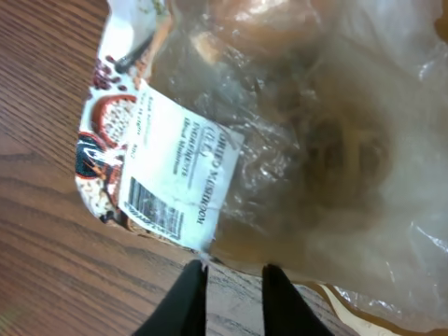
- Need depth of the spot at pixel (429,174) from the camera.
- About 102 mm from the camera.
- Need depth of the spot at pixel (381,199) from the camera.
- About 109 mm from the camera.
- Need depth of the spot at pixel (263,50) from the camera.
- About 111 mm from the camera.
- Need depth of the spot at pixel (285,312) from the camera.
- About 63 mm from the camera.
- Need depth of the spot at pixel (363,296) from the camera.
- About 115 mm from the camera.
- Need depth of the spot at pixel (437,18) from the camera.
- About 93 mm from the camera.
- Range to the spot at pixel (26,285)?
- The depth is 191 mm.
